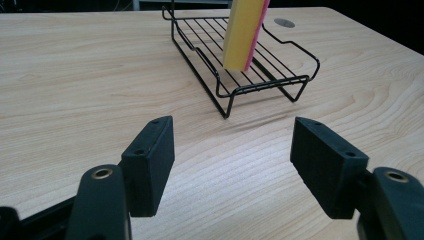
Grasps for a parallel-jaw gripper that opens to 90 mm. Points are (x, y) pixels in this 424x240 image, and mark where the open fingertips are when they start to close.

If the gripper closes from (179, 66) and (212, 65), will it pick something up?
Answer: Yes

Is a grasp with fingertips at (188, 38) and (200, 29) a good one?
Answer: No

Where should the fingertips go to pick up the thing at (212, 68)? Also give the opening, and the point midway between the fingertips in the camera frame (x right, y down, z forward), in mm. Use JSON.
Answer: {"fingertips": [[185, 73], [216, 66]], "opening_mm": 50, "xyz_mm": [-15, -69, 298]}

